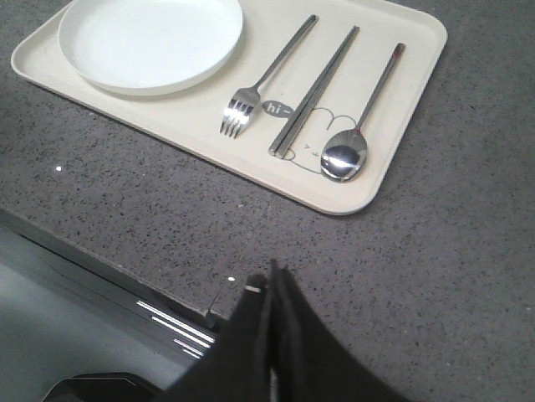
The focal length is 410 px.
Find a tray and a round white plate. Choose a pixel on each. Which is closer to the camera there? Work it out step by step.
Tray: pixel (185, 119), depth ≈ 37.8 cm
Round white plate: pixel (132, 46), depth ≈ 42.4 cm
Comparison: 37.8 < 42.4
Closer to the camera: tray
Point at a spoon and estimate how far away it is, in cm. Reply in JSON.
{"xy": [344, 154], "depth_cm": 34.6}
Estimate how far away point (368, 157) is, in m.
0.356
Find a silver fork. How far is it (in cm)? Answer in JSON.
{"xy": [236, 113], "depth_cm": 37.1}
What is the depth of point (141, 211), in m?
0.330
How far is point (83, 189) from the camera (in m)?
0.340
